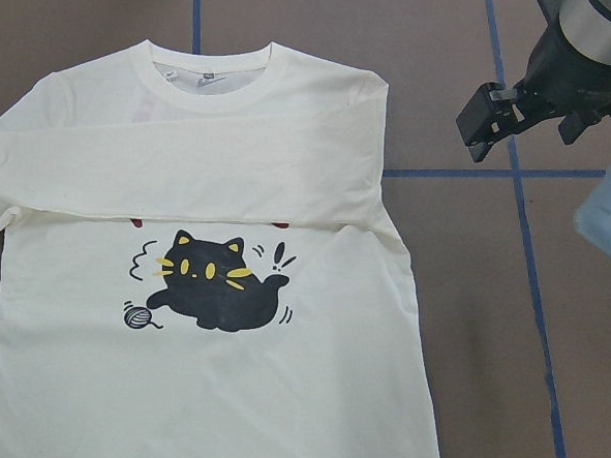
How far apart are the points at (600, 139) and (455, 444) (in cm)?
44.7
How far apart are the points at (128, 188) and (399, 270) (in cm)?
34.1
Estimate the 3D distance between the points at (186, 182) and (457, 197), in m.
0.335
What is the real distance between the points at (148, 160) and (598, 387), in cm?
58.5
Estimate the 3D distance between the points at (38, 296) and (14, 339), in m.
0.057
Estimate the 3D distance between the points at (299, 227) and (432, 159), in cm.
19.8
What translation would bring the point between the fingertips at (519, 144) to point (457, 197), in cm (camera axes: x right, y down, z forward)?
0.7, 3.5, 19.8
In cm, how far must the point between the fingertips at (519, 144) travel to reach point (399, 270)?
21.4
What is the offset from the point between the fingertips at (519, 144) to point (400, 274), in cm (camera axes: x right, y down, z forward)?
-7.4, 12.8, 15.6
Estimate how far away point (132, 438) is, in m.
0.779
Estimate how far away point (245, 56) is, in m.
0.955
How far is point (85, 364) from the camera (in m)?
0.810
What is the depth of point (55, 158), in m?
0.895
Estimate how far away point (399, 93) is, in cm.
94.1
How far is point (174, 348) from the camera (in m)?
0.815
